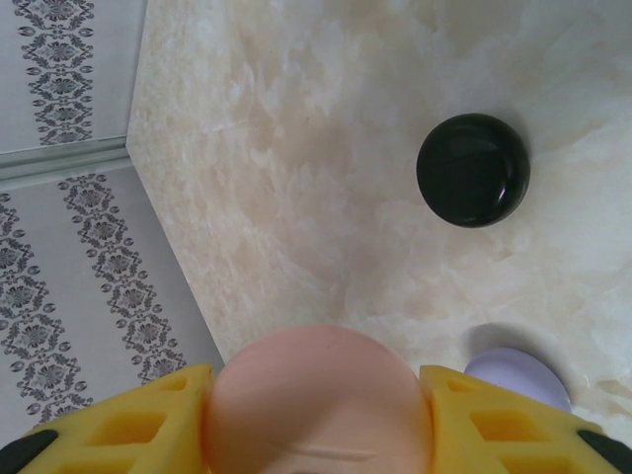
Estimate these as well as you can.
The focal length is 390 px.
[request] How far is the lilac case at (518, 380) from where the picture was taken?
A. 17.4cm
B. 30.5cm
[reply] A
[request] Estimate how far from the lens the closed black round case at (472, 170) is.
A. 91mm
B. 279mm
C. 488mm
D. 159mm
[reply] D
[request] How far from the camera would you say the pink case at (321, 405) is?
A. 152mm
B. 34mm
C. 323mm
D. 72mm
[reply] D
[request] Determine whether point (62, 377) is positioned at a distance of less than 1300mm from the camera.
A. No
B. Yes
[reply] B
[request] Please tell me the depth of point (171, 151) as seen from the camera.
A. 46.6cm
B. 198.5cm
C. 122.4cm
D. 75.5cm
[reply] A
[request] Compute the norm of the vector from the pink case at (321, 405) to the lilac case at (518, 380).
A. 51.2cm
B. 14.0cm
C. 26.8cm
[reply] B
